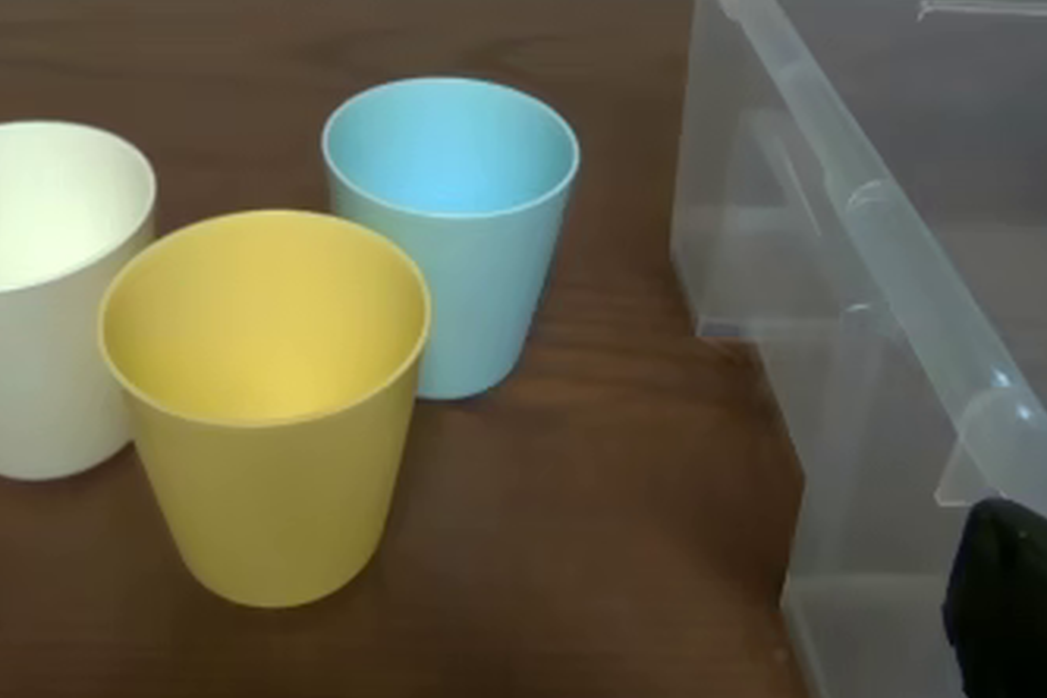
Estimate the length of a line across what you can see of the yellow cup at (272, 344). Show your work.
Physical span ≈ 10.1 cm
Edge pixels: (228, 216), (352, 576)
Span in the image = √((352 − 228)² + (576 − 216)²) = 381 px
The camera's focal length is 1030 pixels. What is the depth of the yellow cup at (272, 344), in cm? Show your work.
Depth = focal length × physical span / span in the image = 1030 × 10.1 / 381 = 27.3 cm
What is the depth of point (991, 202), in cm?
41.0
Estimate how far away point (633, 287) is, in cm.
38.6
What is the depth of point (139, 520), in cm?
29.1
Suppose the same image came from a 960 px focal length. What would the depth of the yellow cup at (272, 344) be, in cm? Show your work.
Depth = focal length × physical span / span in the image = 960 × 10.1 / 381 = 25.4 cm
